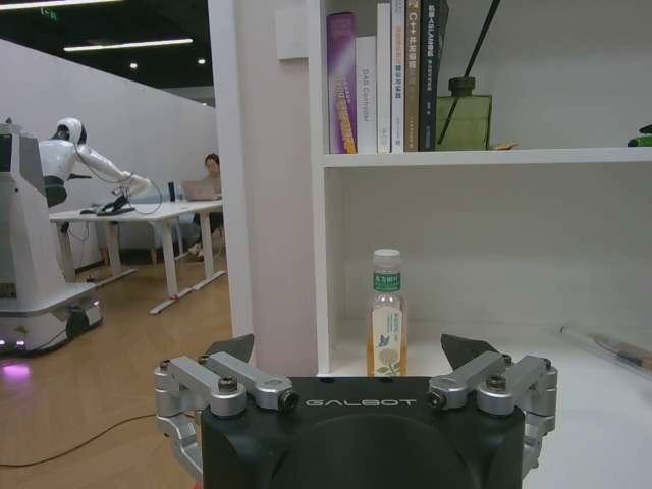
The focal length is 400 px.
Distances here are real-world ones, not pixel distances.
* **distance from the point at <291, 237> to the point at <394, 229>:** 22 centimeters
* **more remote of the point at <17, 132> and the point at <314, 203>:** the point at <17, 132>
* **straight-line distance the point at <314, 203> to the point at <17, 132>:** 238 centimeters
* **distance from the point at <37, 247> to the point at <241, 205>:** 207 centimeters
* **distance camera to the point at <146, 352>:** 236 centimeters
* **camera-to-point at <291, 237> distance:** 87 centimeters
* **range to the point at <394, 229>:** 82 centimeters
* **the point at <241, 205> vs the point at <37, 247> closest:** the point at <241, 205>
